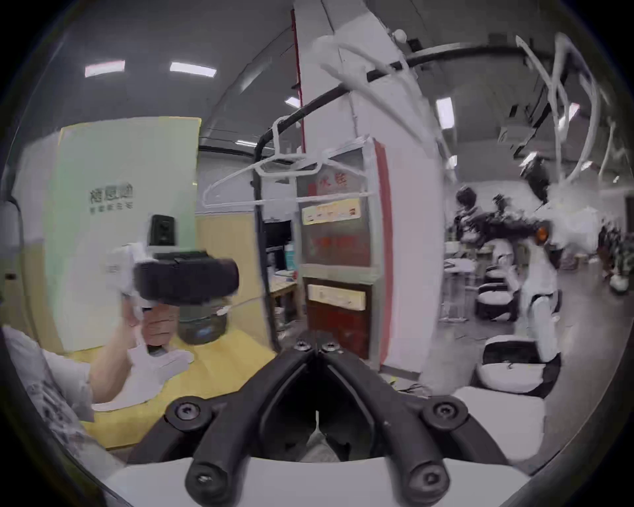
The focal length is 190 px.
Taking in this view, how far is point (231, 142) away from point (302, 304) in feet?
17.105

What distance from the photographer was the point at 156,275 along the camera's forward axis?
0.400ft

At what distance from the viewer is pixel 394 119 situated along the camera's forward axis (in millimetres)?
994

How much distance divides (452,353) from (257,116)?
272.10 inches

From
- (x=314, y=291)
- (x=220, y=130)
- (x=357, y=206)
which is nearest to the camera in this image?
(x=357, y=206)

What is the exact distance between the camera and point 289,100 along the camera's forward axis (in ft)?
14.268

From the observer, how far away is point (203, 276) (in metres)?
0.133

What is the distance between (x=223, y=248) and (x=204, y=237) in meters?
0.154

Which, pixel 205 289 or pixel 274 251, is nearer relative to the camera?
pixel 205 289

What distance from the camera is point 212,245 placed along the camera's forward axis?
1115mm

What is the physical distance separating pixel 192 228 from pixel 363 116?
141.3 cm

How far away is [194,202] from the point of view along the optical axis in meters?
0.987

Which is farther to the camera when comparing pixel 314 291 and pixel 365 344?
pixel 314 291

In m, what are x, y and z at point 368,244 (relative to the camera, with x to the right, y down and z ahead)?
(0.295, -0.051, 1.046)

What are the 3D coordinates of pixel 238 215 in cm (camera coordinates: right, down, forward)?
(-56.9, -27.6, 125.9)

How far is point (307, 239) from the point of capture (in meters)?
1.344

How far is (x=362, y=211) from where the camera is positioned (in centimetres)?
104.2

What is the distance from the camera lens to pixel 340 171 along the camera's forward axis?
1095 mm

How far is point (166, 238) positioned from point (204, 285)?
96mm

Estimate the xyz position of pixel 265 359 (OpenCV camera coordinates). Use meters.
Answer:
(-0.202, 0.419, 0.648)

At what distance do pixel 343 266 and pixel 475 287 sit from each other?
2.801 metres

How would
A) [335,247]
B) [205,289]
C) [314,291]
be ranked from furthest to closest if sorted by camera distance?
[314,291] → [335,247] → [205,289]

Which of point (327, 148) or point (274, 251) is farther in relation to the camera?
point (274, 251)
